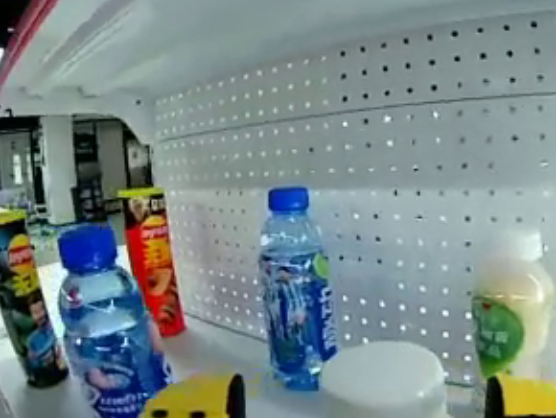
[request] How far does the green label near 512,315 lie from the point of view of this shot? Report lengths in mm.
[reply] 233 millimeters
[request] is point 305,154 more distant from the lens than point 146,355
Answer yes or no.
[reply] yes
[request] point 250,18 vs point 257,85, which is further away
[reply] point 257,85
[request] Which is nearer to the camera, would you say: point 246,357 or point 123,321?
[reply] point 123,321
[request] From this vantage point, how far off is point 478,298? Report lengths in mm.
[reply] 255 millimeters
